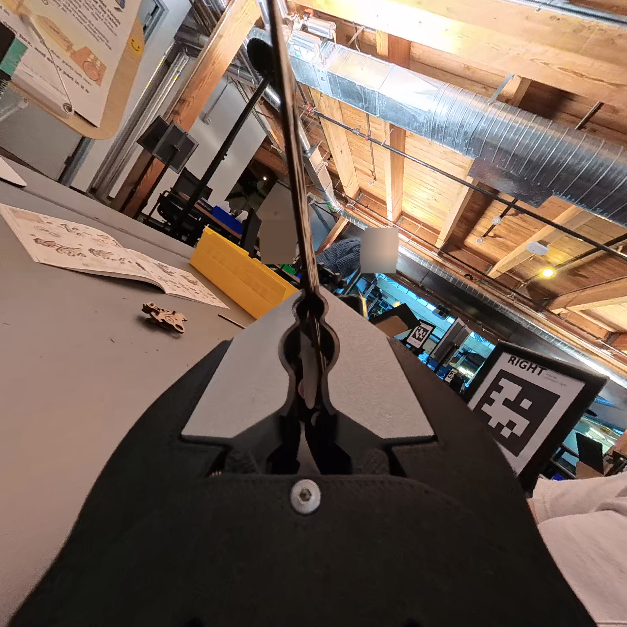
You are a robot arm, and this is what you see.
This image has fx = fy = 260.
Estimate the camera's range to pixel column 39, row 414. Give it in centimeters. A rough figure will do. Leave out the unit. 14
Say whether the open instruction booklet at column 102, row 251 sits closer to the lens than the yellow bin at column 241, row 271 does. yes
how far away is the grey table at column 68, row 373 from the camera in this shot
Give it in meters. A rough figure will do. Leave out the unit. 0.17
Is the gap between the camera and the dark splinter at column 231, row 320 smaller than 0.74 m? yes
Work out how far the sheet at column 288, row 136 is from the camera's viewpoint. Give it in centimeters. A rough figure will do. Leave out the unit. 10
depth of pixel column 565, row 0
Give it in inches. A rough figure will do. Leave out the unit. 64
